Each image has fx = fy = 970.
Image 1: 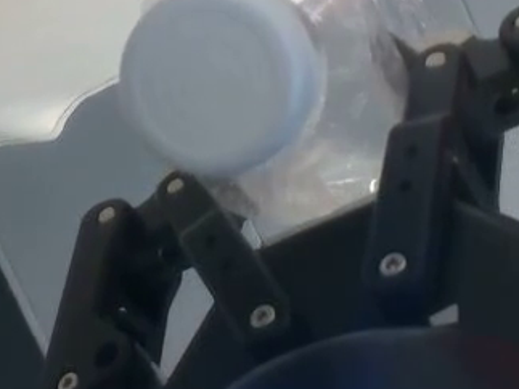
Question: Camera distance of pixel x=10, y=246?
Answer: 151 centimetres

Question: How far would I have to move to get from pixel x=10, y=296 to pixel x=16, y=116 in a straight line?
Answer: 82 centimetres

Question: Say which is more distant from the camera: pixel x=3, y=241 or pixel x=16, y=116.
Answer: pixel x=3, y=241

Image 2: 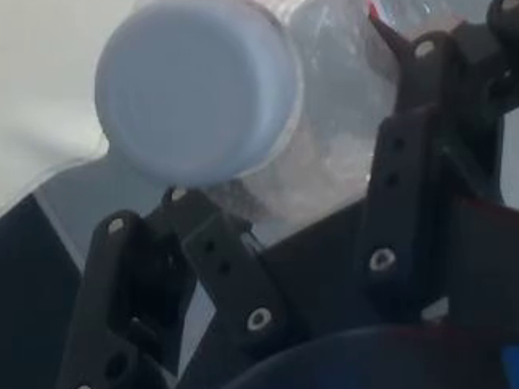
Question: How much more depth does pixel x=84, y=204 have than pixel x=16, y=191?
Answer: 64 centimetres

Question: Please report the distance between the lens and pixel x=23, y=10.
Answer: 56 centimetres

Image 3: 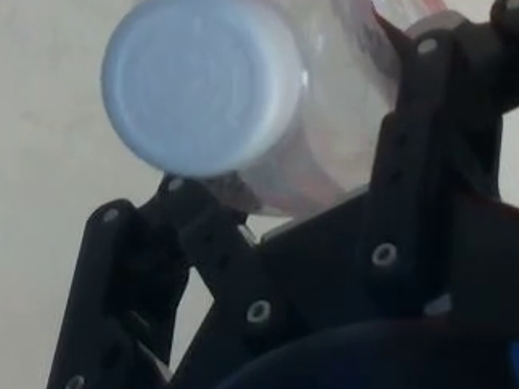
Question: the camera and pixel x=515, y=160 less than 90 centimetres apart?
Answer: yep

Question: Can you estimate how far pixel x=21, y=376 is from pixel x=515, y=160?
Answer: 35 centimetres

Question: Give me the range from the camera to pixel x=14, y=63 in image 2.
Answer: 62 centimetres

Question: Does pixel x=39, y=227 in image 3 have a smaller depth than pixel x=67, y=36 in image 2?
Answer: yep

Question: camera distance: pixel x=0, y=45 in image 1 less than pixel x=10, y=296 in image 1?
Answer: yep

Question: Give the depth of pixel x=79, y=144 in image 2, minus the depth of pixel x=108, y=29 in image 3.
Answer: 40 centimetres

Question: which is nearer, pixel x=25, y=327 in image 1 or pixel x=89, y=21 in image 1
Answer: pixel x=89, y=21 in image 1

